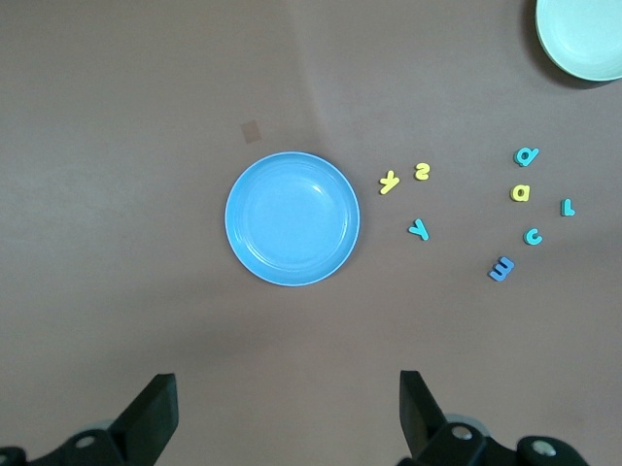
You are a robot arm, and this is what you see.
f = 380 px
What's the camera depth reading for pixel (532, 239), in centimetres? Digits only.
58.4
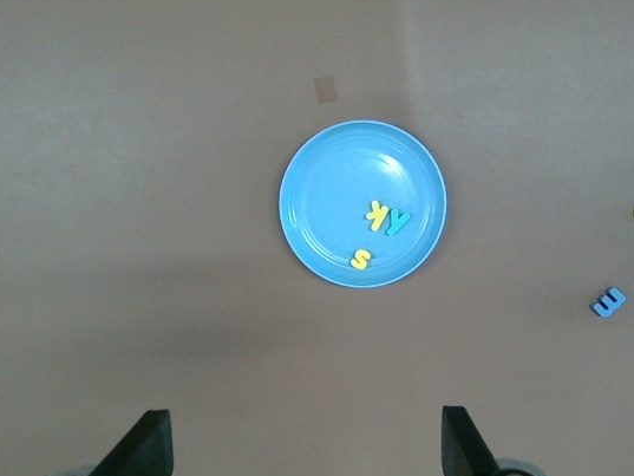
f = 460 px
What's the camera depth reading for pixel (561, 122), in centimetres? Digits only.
53.5
